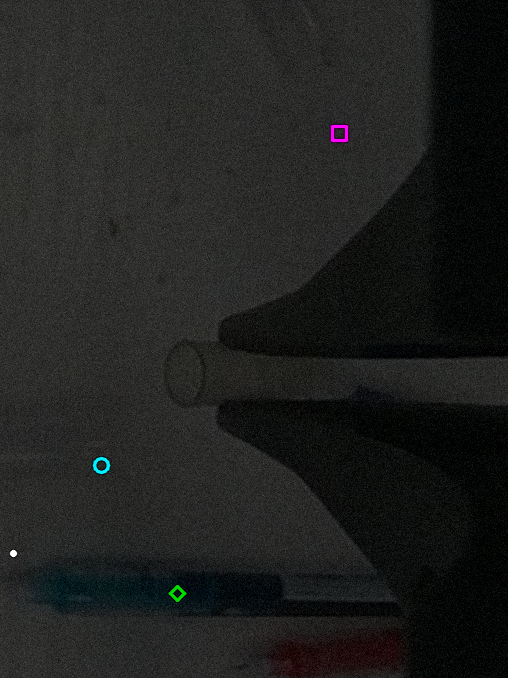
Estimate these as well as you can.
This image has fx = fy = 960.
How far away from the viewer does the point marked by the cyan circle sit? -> 20.2 centimetres.
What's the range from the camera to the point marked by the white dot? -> 19.3 centimetres.
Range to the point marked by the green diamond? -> 20.3 centimetres.
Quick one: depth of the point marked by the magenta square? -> 23.1 centimetres.
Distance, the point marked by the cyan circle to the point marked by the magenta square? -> 9.7 centimetres.
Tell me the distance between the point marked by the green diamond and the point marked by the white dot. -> 3.6 centimetres.
